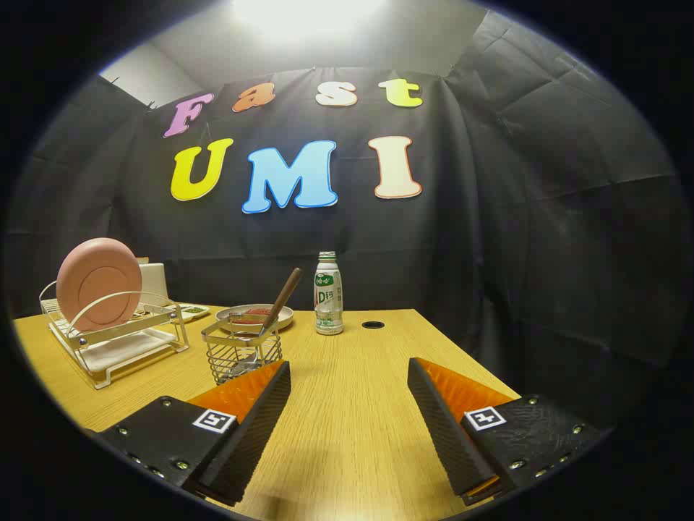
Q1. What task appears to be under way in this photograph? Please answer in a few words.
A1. Handling tableware and other tabletop items

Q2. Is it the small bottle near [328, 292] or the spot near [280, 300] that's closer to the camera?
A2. the spot near [280, 300]

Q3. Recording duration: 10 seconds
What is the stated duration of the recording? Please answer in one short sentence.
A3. The stated duration of the recording is 10 seconds.

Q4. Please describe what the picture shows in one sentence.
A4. A two-fingered gripper faces a wooden table holding a dish rack, a wire basket, a plate and a bottle, with colourful letters hung on a black curtain behind.

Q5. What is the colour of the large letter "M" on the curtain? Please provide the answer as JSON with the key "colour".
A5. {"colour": "blue"}

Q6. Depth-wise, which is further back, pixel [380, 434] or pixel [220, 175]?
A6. pixel [220, 175]

